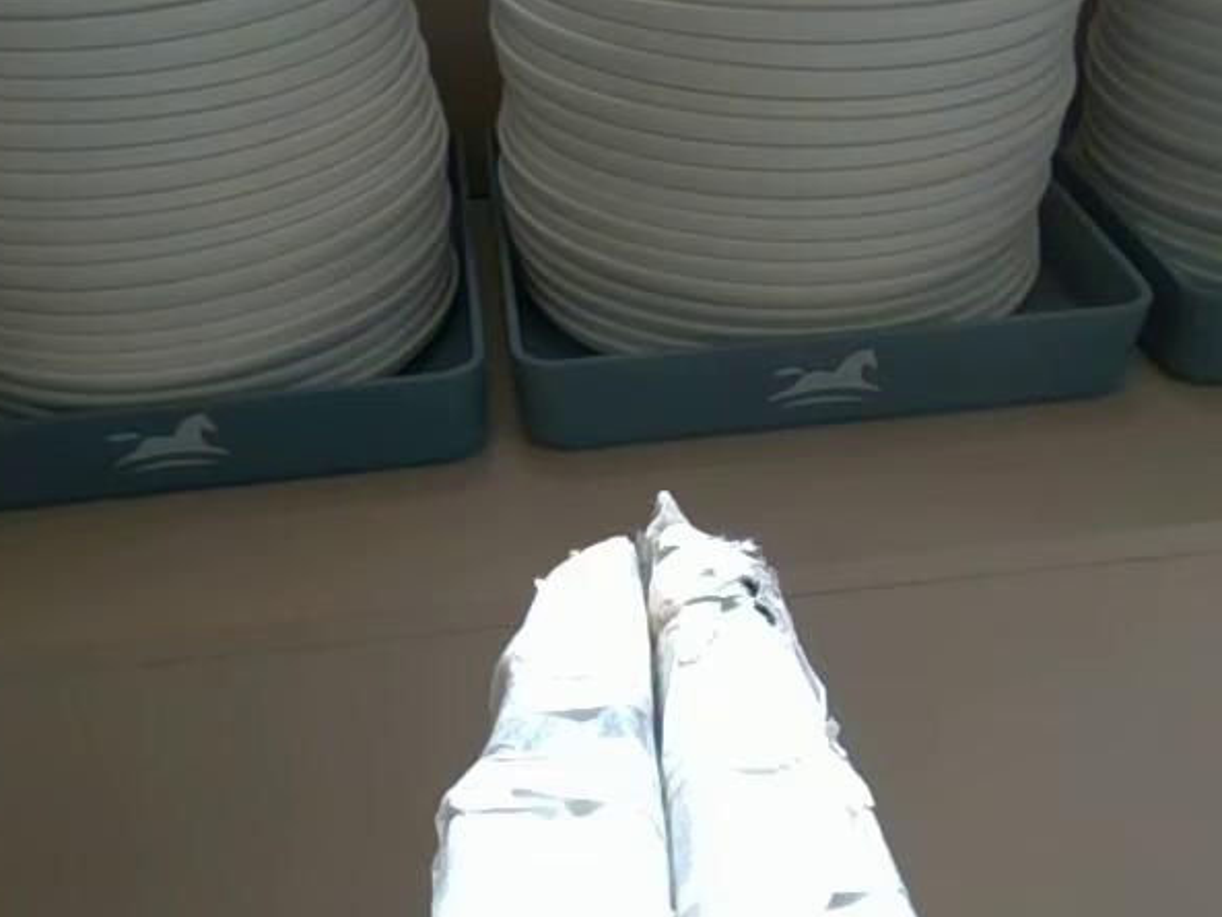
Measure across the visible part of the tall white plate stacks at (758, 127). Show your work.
Physical size: about 21.9 cm
Edge pixels: (497, 127), (1060, 127)
Size in the image = 1060 - 497 = 563 px
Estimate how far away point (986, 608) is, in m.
0.49
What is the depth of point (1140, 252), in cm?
53.9
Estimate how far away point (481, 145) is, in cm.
64.8
